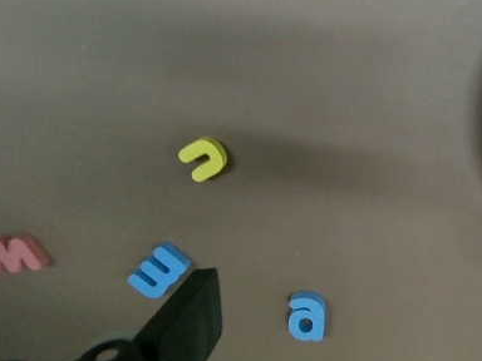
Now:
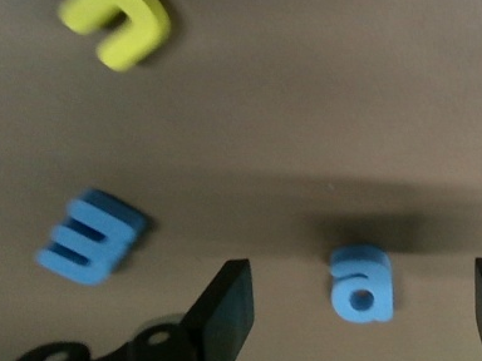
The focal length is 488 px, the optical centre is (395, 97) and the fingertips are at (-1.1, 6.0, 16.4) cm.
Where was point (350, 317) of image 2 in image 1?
[297, 336]
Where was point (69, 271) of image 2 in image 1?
[143, 288]
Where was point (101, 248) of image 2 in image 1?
[165, 277]
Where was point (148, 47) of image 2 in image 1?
[215, 171]
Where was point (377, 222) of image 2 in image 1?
[320, 277]
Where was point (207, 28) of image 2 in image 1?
[246, 165]
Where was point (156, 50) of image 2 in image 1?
[218, 173]
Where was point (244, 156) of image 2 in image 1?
[252, 232]
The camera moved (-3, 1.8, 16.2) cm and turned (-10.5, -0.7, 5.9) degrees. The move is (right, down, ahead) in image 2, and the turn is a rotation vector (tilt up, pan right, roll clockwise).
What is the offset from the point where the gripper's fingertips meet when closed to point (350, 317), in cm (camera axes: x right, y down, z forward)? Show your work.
Match in image 1: (297, 336)
Lens distortion: small
With the camera's turn undone = (297, 336) rotated by (10.5, 0.7, -5.9) degrees = (329, 241)
Shift in y = 241 - 317 = -76 px
Pixels from centre = 241 - 97 = 144 px
Depth = (focal length * move down - pixels from centre * move ahead) / shift = (488 * 1.8 - 144 * 16.2) / (-76) = (878.4 - 2332.8) / (-76) = -1454.4 / (-76) = 19.1 cm
Right of the camera = (x - centre x) * depth / focal length = (350 - 395) * 19.1 / 488 = -1.8 cm
Down from the camera = (y - centre y) * depth / focal length = (317 - 97) * 19.1 / 488 = 8.6 cm
Offset = (right, down, depth) - fingertips = (-1.8, 8.6, 19.1) - (-1.1, 6.0, 16.4) = (-0.7, 2.6, 2.7) cm
Between the fingers? no
